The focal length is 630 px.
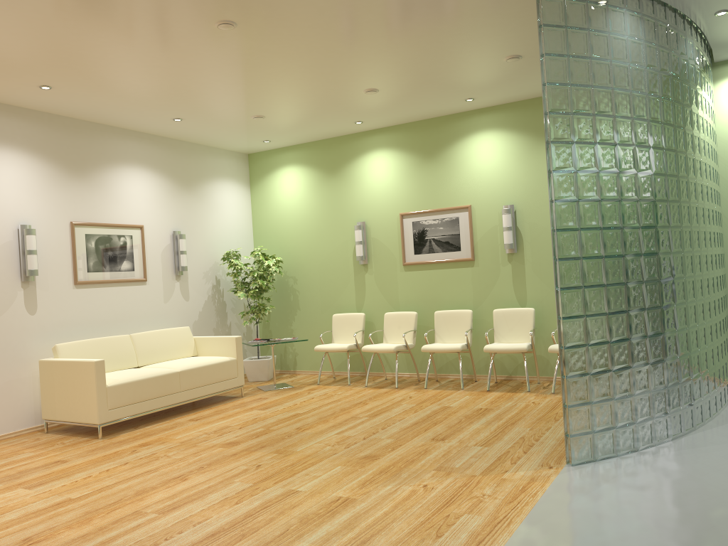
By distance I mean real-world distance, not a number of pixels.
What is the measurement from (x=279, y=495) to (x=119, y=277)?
172 inches

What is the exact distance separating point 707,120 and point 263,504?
4.97 m

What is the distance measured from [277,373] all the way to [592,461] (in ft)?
19.3

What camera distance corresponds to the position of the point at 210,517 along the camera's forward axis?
374 centimetres

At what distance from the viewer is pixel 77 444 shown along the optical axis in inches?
227

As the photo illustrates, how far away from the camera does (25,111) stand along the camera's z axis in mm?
6581

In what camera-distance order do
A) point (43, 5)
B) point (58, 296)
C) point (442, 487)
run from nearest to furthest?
point (442, 487) → point (43, 5) → point (58, 296)

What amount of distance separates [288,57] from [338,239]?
359 cm

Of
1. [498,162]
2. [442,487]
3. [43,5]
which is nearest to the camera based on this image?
[442,487]

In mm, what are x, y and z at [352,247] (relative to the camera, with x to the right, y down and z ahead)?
(-153, -360, 8757)

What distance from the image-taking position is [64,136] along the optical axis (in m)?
6.95

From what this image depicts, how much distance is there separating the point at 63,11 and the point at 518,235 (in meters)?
5.27

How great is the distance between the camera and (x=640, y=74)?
4.68 meters

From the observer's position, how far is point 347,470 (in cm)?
449

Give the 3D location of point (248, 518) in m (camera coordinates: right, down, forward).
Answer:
(-0.68, 1.44, 3.69)

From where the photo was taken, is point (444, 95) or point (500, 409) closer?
point (500, 409)

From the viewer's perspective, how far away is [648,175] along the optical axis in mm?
4677

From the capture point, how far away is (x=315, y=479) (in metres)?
4.33

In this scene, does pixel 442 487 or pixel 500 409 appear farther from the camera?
pixel 500 409

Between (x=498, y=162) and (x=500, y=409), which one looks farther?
(x=498, y=162)

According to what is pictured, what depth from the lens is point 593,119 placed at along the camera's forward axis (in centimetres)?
441

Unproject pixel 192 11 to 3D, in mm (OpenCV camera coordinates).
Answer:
(-1232, -1880, 4523)

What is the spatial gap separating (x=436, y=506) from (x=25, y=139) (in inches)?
221
